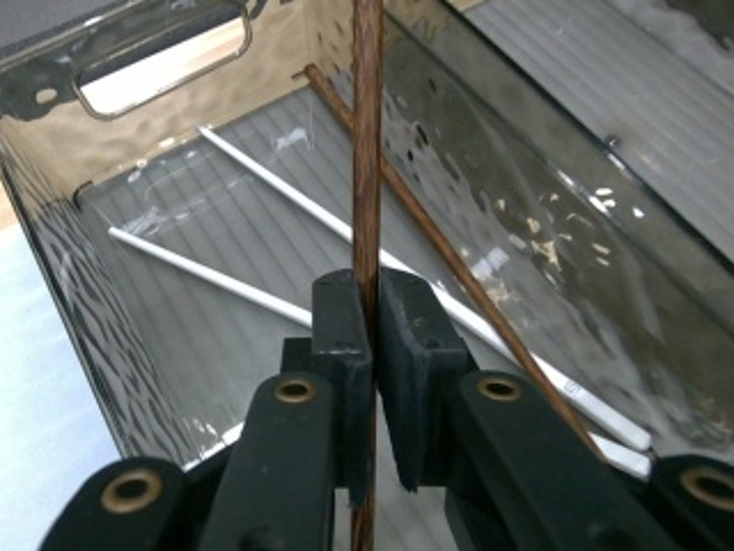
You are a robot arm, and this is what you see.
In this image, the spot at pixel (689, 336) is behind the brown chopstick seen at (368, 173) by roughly 7 centimetres.
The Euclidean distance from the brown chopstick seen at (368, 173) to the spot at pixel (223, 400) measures 14 centimetres.
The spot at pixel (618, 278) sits 17 centimetres from the camera.
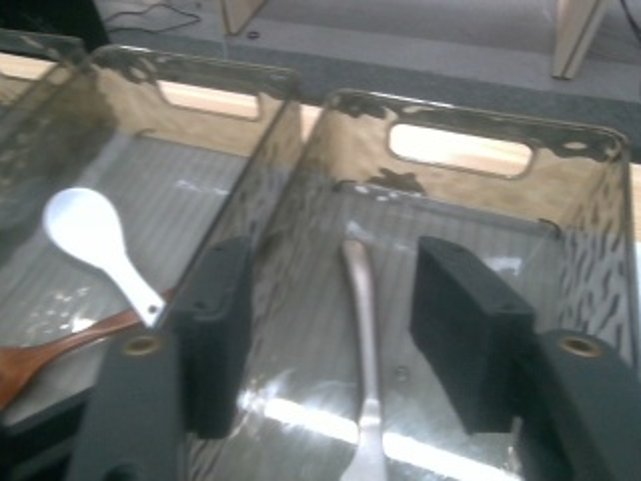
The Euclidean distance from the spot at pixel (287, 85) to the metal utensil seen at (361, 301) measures 15 centimetres.
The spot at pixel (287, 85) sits 28 centimetres from the camera.
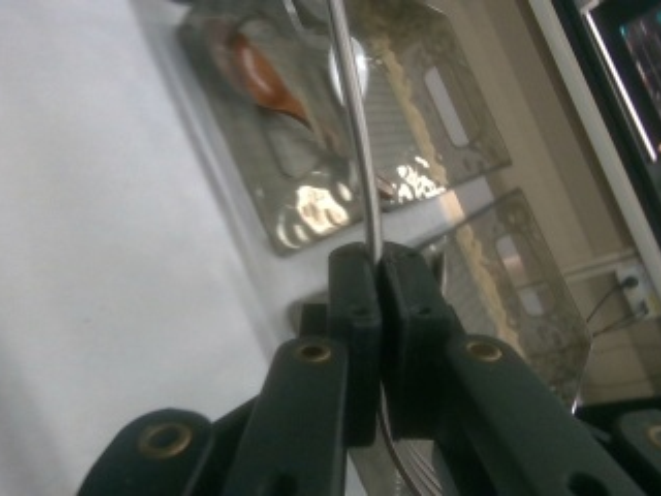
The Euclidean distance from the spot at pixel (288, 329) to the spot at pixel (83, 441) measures 11 centimetres.
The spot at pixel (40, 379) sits 16 centimetres from the camera.
